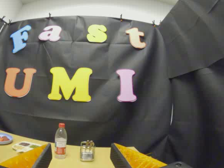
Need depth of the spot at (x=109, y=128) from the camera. 95.8 centimetres
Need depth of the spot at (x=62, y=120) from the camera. 88.8 centimetres
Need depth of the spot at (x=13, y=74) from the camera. 86.5 centimetres
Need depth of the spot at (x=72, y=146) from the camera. 70.1 centimetres
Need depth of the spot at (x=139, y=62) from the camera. 109.6 centimetres
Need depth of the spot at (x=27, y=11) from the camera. 120.9 centimetres
